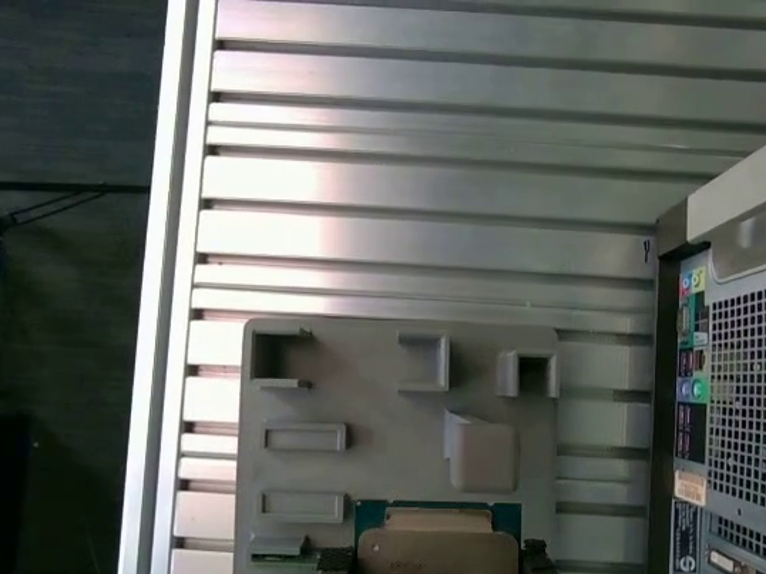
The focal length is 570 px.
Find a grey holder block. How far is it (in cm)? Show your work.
Location: (481, 449)
Endpoints: (481, 420), (481, 492)
Size in the image = 492 - 420 = 72 px
True size ≈ 3.1 cm
Distance = focal length · true size / size in the image = 570 · 3.1 / 72 = 24.5 cm
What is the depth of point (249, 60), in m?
0.414
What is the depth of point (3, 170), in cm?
130.8
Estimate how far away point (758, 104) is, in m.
0.408
